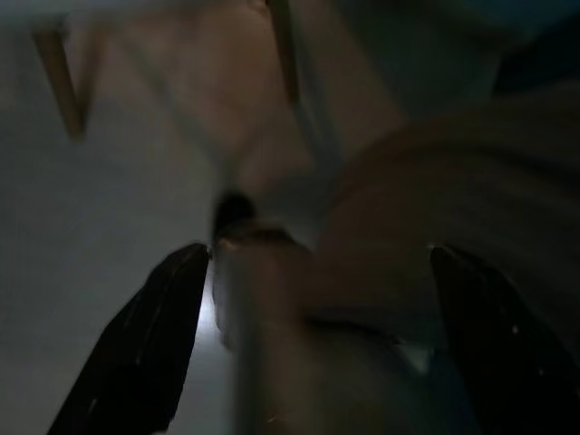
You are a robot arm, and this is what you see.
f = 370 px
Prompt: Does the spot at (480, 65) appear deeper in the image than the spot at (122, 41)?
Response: yes

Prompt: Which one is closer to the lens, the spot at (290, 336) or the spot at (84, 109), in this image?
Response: the spot at (290, 336)

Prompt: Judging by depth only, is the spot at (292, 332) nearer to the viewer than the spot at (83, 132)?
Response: yes

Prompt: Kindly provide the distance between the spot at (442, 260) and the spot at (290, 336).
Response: ~2.3 inches

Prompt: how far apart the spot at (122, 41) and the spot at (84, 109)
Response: ~4.6 inches

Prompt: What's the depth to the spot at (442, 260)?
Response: ~4.1 inches

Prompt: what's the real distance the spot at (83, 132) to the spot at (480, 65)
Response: ~30.9 inches

